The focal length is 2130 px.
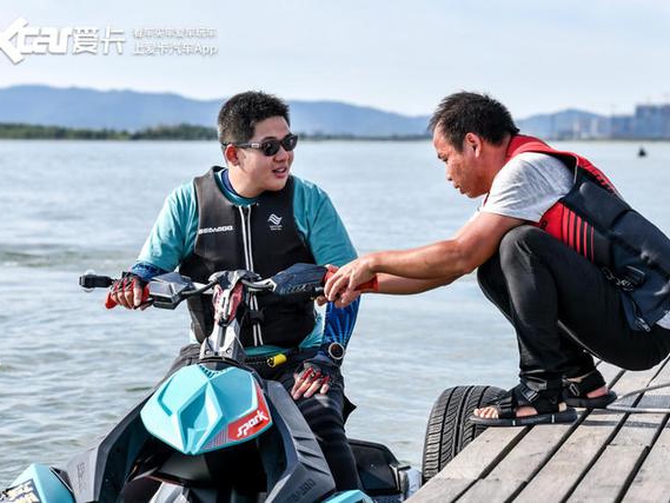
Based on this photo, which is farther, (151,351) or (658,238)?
(151,351)

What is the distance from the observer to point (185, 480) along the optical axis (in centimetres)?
705

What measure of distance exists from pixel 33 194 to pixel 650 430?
194 feet

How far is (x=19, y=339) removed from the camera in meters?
21.3

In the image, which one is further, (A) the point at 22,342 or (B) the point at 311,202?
(A) the point at 22,342

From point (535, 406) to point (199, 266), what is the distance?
1583 millimetres

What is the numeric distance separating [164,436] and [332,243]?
8.33 feet

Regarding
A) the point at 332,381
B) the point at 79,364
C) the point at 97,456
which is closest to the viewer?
the point at 97,456

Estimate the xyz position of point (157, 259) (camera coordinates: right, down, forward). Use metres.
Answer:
(-0.75, 0.03, 9.05)

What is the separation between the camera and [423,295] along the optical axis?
2781 cm

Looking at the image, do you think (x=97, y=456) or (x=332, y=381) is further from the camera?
(x=332, y=381)

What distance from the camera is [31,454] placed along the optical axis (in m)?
13.8

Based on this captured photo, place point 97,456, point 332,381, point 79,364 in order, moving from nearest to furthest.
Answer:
point 97,456
point 332,381
point 79,364

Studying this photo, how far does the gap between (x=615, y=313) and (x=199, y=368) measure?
241 cm

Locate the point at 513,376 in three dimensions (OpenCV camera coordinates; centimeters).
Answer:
(158, 110, 1877)

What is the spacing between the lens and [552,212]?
8.80m

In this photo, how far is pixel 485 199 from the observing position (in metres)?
9.07

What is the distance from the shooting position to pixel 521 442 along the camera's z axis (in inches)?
347

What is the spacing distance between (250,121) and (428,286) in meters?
1.21

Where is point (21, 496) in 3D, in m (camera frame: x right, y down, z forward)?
(-1.03, 0.80, 6.98)

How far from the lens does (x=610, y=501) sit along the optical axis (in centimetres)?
752

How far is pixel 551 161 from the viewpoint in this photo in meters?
8.80

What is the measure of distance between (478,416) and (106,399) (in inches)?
304
